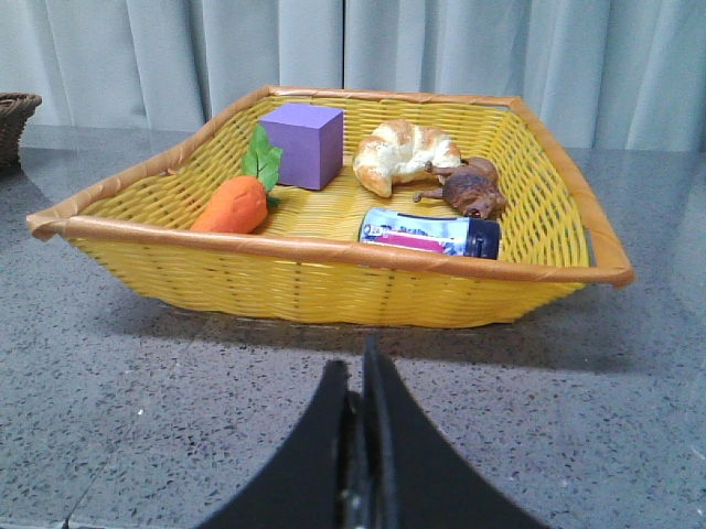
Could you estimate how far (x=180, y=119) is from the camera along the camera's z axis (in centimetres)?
77.5

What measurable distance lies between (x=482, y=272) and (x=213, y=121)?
33.4 cm

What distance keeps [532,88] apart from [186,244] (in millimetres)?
600

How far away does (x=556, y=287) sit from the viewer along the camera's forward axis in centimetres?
24.9

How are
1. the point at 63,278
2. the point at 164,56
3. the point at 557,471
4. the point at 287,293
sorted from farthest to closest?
the point at 164,56
the point at 63,278
the point at 287,293
the point at 557,471

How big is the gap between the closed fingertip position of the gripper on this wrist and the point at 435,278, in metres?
0.144

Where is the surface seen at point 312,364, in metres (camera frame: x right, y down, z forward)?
(-0.019, 0.057, 0.277)

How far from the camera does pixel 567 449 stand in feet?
0.744

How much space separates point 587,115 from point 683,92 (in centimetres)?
11.4

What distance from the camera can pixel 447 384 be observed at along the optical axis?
0.264 metres

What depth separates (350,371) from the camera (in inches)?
4.11

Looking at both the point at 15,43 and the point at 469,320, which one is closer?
the point at 469,320

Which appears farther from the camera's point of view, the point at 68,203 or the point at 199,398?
the point at 68,203

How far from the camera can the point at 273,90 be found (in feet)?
1.941

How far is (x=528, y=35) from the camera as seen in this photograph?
699 mm

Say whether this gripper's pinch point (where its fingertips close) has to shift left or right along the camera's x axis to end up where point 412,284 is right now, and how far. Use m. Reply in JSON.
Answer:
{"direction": "right", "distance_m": 0.027}

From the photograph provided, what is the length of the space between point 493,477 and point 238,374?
0.418 ft

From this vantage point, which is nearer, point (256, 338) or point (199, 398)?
point (199, 398)

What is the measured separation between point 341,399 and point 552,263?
24.1 cm

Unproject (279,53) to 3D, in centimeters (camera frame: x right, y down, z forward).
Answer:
(-9.4, -26.7, 73.5)

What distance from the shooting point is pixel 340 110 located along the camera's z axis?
516 mm

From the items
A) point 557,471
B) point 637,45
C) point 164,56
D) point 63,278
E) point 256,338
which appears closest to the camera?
point 557,471

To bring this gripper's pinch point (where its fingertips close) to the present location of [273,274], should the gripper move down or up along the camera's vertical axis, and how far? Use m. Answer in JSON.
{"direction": "up", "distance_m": 0.021}

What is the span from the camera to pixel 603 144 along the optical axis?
0.736 metres

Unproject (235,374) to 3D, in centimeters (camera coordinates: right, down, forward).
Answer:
(-5.6, 6.1, 26.9)

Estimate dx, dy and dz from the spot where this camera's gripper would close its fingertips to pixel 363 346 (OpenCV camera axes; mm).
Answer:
(4, 18, 171)

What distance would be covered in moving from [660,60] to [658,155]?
0.383ft
